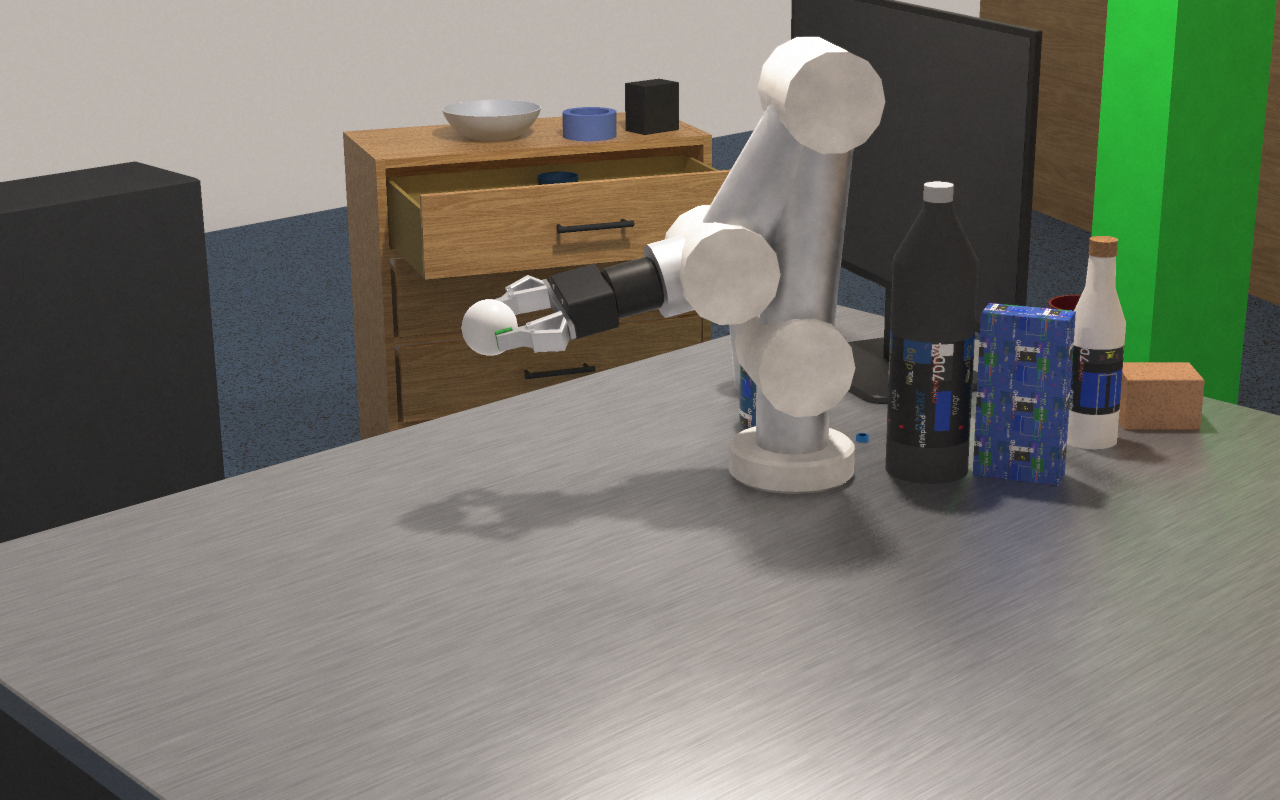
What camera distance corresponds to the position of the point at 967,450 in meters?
2.004

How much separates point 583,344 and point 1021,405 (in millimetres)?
1783

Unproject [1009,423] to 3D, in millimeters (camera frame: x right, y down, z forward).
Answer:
(387, 25, 1979)

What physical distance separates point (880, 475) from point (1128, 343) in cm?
143.7

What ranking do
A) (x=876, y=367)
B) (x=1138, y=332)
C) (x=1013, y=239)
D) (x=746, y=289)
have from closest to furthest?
(x=746, y=289) < (x=1013, y=239) < (x=876, y=367) < (x=1138, y=332)

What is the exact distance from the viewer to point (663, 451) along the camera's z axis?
209.0cm

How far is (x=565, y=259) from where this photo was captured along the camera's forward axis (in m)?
3.356

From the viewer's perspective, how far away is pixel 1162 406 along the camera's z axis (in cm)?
213.7

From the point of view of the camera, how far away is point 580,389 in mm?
2303

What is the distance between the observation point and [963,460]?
1999 millimetres

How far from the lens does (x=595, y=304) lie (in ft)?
6.220

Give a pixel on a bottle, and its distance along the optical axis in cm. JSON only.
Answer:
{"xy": [1097, 352], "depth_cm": 205.2}

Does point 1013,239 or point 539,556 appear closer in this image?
point 539,556

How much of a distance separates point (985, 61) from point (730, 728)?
90.7 centimetres

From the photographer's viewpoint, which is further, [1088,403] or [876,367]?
[876,367]

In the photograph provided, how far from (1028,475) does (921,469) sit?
113mm

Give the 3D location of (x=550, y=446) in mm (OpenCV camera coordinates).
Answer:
(-100, 52, 2109)

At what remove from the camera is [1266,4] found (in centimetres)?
328.7
